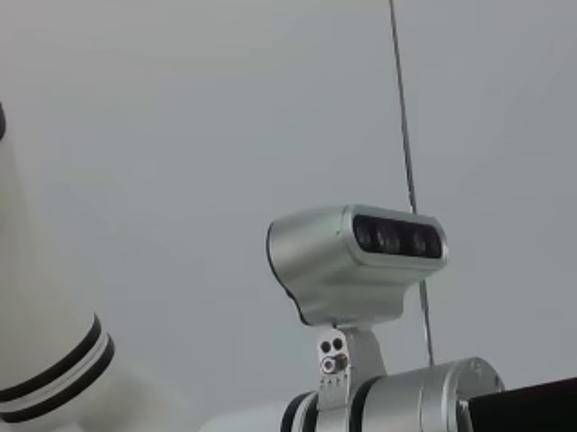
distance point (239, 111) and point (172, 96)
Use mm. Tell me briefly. About 55 millimetres.
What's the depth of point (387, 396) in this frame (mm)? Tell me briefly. 529 millimetres, roughly.
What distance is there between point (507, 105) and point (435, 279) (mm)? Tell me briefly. Close to 151 millimetres.
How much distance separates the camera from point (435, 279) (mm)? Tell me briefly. About 879 millimetres from the camera.
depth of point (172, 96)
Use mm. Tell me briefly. Around 896 millimetres.
